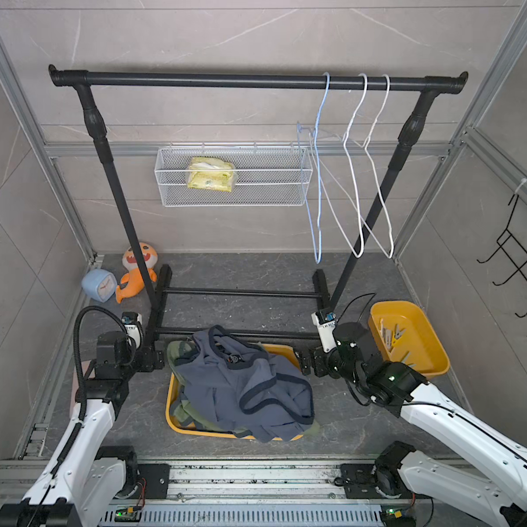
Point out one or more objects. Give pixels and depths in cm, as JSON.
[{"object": "white wire mesh basket", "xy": [196, 177], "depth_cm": 88.2}, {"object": "yellow tissue pack", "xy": [205, 172], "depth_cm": 87.9}]
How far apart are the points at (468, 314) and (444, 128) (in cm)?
53.7
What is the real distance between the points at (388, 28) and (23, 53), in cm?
86.2
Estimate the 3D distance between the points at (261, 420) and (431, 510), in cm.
41.6
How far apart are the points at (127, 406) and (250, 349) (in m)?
0.368
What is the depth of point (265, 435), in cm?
71.6
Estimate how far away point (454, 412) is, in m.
0.494
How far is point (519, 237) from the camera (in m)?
0.764
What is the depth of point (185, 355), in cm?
86.9
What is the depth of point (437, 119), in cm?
89.2
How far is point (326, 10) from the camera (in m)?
0.705
